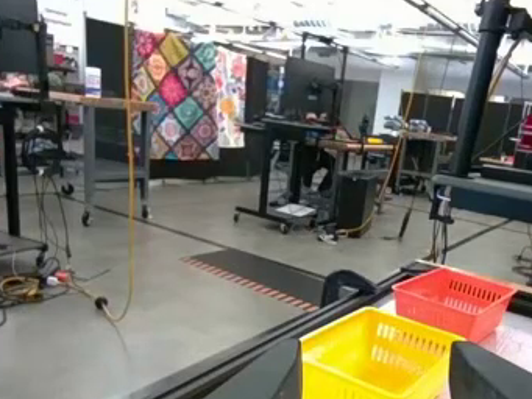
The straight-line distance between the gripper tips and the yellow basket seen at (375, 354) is 16.8 inches.
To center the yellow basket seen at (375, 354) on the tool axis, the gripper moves 1.3 inches right and 8.1 inches down.
